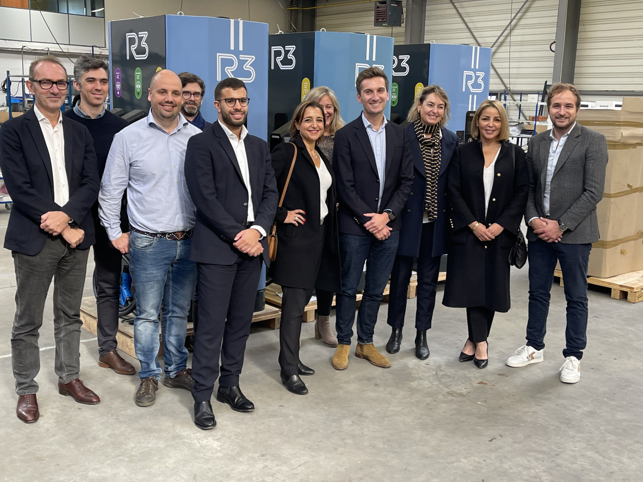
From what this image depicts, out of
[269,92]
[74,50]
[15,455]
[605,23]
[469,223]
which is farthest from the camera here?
[74,50]

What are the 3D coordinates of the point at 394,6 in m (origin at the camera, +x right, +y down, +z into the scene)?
(1.60, -5.14, 13.58)

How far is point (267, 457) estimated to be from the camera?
2622mm

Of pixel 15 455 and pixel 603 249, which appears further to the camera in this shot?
pixel 603 249

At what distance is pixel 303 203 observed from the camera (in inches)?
126

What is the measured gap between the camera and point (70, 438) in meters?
2.76

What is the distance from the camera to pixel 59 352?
3.09 meters

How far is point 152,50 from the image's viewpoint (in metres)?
3.90

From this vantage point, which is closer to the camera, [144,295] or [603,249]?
[144,295]

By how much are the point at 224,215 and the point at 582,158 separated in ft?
6.55

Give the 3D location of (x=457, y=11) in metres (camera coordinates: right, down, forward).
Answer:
(3.32, -5.60, 15.07)

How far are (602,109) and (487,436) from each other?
133 inches

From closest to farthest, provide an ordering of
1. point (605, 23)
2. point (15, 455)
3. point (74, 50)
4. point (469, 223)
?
point (15, 455)
point (469, 223)
point (605, 23)
point (74, 50)

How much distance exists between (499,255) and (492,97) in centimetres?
1098

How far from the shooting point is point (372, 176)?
3.43m

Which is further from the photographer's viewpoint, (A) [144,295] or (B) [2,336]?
(B) [2,336]

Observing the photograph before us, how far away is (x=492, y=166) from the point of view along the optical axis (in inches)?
139

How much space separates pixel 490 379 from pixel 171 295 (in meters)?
1.85

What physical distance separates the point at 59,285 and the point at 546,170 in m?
2.66

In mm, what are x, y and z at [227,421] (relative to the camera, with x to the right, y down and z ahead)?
(-446, 856, 2947)

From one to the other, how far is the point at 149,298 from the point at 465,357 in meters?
1.94

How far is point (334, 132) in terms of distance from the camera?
357 cm

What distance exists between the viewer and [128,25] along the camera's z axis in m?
4.11
